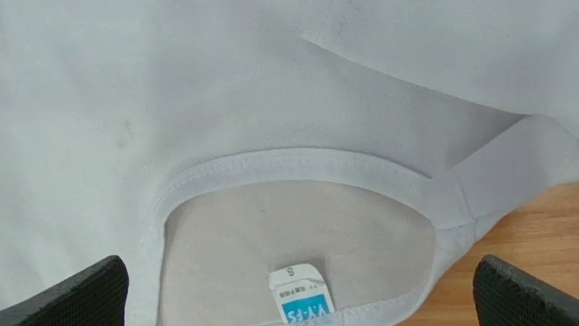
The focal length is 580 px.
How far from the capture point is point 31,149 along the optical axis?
0.29 meters

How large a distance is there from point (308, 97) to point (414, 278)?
90mm

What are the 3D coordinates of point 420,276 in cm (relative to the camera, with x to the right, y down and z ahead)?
(5.7, 4.9, 24.7)

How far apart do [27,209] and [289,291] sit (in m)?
0.14

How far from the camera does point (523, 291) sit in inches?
4.47

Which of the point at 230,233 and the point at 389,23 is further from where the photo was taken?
the point at 230,233

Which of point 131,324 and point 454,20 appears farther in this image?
point 131,324

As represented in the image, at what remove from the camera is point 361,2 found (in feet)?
0.78

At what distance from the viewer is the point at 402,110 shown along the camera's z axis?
23.9 cm

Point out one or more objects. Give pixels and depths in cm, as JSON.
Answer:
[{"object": "label", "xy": [301, 302], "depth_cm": 26.3}]

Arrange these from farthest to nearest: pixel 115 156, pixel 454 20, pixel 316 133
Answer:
pixel 115 156, pixel 316 133, pixel 454 20

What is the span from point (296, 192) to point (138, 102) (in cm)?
8.4

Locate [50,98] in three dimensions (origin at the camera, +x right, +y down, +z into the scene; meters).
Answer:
(-0.113, -0.030, 0.281)

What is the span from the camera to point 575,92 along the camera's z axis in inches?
8.69

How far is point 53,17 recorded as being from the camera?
274mm

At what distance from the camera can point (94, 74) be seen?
0.898 feet

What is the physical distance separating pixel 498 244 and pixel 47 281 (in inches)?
8.73

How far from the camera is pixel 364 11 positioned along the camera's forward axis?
0.779ft
